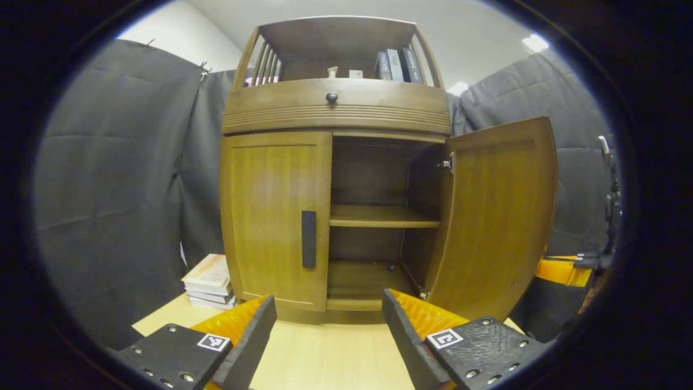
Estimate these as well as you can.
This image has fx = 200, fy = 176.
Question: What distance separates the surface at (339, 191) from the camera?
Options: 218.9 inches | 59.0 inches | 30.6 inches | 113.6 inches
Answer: 30.6 inches

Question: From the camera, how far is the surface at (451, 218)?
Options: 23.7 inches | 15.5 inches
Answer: 15.5 inches

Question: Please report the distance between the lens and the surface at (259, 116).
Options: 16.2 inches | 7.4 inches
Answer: 16.2 inches

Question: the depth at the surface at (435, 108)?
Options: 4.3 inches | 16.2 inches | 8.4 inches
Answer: 16.2 inches

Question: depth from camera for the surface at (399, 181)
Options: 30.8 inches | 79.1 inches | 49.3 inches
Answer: 30.8 inches

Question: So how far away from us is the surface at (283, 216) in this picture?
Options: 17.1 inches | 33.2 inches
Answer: 17.1 inches

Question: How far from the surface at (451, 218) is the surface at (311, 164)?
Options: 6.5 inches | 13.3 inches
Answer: 13.3 inches

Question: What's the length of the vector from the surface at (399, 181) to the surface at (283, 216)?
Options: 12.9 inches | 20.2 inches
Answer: 20.2 inches

